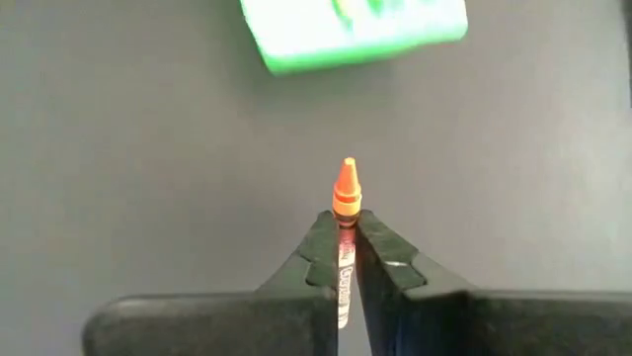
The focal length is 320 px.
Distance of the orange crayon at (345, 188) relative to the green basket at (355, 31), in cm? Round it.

about 9cm

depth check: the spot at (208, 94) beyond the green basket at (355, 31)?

yes

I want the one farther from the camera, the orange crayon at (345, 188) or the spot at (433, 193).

the spot at (433, 193)

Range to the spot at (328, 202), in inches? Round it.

about 8in

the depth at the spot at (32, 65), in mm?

about 167mm

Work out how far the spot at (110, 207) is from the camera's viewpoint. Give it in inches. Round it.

about 7in

